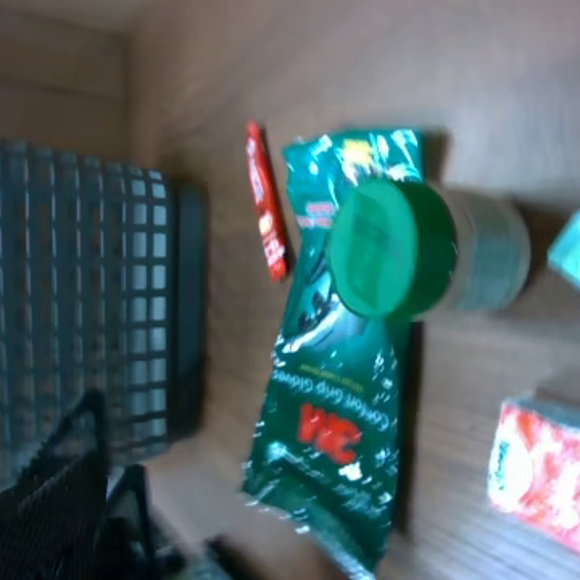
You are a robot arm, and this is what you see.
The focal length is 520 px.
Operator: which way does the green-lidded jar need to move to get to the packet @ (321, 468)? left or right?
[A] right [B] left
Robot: [B] left
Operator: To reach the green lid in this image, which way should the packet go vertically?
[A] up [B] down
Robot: [A] up
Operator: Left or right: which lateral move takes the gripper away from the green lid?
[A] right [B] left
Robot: [B] left
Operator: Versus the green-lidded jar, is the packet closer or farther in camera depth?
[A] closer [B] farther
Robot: [B] farther
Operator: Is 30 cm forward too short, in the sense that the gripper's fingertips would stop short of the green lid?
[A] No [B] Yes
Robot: [A] No
